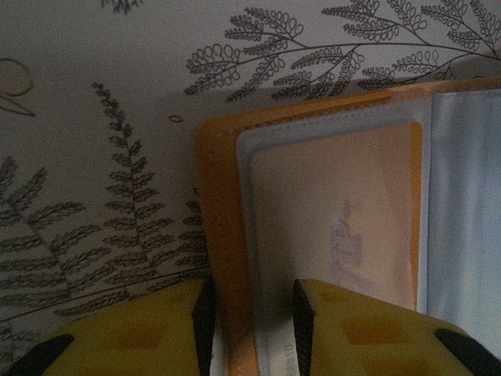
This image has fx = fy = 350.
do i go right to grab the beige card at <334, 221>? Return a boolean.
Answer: true
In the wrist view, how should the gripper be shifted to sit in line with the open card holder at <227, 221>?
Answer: Relative to where the gripper currently aims, the open card holder at <227, 221> lies 0.7 centimetres left and 2.3 centimetres up.
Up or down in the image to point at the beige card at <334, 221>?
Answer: Per the wrist feed, pointing the jaws at the beige card at <334, 221> needs a move up.
